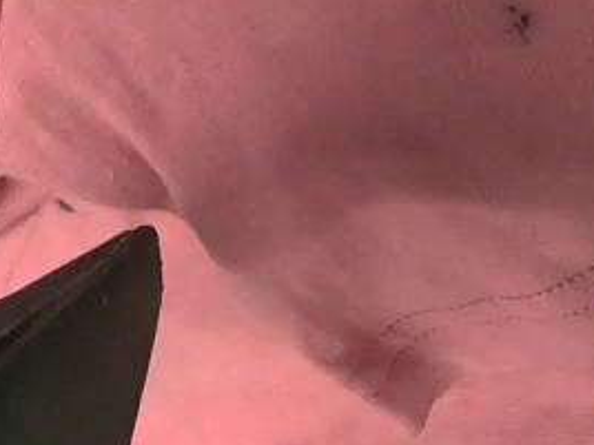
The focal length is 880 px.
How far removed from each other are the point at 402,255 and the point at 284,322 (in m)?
0.030

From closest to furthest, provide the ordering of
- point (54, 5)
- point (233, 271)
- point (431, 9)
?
point (431, 9)
point (54, 5)
point (233, 271)

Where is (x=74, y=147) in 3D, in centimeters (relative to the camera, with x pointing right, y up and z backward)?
(-4.1, 1.4, -16.8)

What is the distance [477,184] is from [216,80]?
47 mm

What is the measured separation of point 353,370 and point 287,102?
0.196 feet

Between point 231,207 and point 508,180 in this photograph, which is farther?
point 231,207

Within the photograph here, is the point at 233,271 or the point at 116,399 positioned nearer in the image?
the point at 116,399

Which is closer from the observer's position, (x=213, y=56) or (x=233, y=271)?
(x=213, y=56)

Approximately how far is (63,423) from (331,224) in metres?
0.065

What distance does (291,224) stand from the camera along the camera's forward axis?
162 mm

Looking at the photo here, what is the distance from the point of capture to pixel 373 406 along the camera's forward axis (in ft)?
0.591

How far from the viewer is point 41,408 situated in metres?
0.105

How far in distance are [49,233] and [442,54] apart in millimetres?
105

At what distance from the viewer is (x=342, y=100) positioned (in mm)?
143

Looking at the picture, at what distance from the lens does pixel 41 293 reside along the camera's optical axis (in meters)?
0.116

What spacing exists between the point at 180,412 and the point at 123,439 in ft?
0.287

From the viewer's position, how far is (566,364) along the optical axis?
165mm

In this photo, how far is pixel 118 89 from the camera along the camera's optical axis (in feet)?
0.514

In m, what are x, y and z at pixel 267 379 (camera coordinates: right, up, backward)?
(-0.006, -0.035, -0.202)

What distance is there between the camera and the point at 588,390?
0.172 meters

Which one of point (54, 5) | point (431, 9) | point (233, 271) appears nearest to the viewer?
point (431, 9)

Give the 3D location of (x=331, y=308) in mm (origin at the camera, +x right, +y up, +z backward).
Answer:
(7, -16, -172)

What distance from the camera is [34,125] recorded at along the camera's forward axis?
169 millimetres
